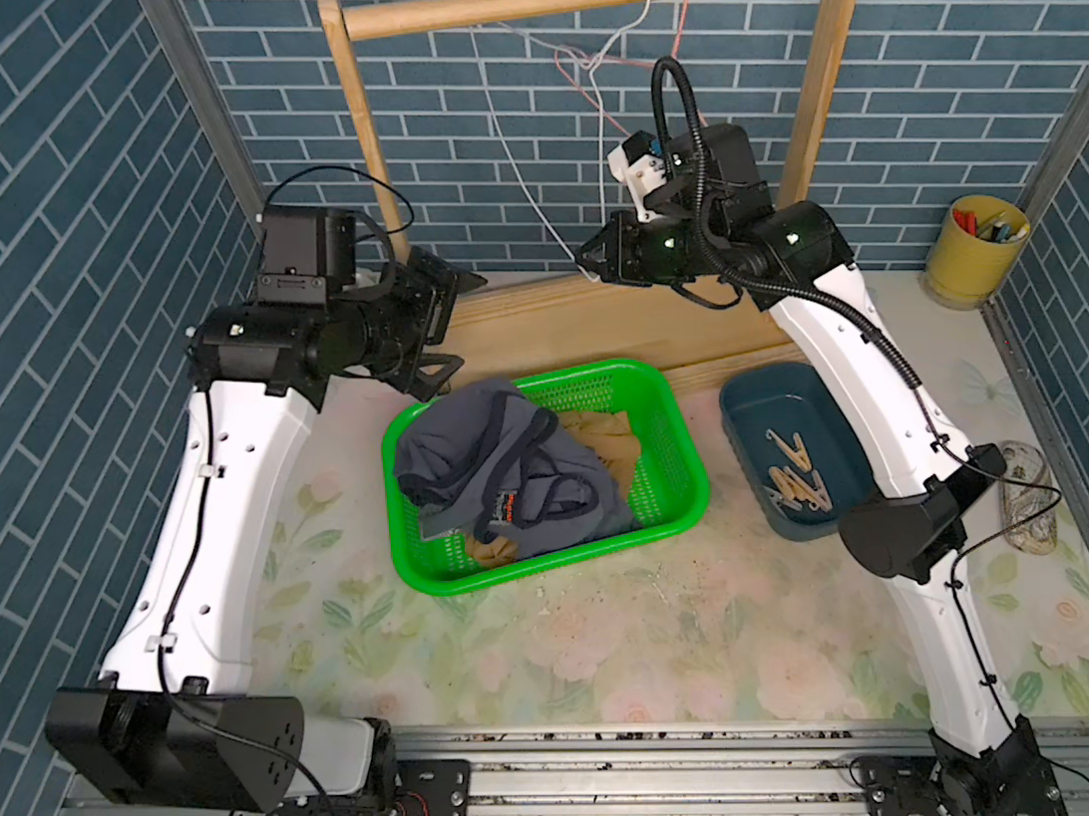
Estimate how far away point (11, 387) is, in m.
0.684
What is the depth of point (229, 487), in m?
0.435
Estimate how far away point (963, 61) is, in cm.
97.6
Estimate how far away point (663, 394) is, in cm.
97.7
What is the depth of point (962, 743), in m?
0.648
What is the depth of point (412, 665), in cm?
84.2
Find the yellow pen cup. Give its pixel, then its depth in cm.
(972, 254), 112.1 cm
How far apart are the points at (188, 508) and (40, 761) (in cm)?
52.8
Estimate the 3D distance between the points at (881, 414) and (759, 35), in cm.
60.4
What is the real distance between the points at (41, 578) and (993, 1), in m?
1.241
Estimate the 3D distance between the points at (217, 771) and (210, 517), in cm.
13.3
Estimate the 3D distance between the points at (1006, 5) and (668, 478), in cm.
73.7
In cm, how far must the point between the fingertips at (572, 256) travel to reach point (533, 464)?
25.8
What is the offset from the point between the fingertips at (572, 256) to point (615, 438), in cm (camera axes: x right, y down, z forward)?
4.5, 21.9, 21.7
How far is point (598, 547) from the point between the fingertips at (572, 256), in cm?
33.2
